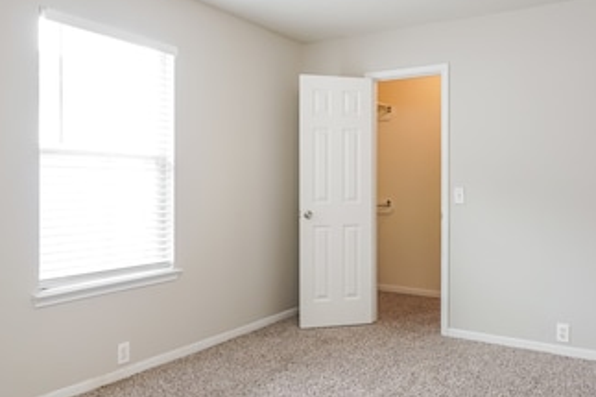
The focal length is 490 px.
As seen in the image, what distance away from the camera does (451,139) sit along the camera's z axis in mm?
3889

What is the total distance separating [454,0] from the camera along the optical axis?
347 centimetres

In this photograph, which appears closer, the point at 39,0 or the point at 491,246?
the point at 39,0

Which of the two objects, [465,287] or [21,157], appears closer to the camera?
[21,157]

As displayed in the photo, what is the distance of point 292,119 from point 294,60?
56cm

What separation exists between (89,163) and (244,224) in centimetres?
140

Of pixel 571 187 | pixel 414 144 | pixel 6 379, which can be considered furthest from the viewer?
pixel 414 144

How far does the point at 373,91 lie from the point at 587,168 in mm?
1857

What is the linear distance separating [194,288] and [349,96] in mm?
2063

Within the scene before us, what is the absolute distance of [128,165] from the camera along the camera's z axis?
3227 millimetres

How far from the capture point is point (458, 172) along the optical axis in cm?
386

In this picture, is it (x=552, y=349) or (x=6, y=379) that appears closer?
(x=6, y=379)

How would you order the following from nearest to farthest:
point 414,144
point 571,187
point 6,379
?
point 6,379 → point 571,187 → point 414,144

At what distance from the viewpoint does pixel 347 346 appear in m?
3.66

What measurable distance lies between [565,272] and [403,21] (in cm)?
233

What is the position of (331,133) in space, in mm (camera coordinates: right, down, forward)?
(309, -551, 4232)

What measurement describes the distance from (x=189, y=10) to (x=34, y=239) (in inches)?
74.9

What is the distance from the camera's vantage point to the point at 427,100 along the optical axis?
5522 mm

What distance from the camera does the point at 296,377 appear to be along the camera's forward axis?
10.0 ft

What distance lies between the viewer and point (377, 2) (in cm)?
357

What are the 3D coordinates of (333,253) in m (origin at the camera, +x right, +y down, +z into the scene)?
(0.33, 0.49, 4.21)

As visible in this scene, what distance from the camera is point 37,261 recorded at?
275cm

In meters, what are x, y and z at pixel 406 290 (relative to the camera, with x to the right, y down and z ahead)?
(1.30, 1.09, 5.60)
